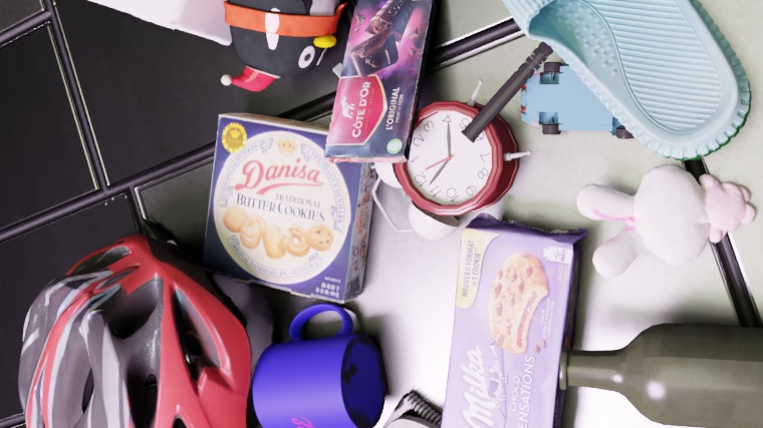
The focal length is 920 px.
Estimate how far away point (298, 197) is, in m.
0.781
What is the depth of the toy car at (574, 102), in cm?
71.0
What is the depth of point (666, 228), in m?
0.668
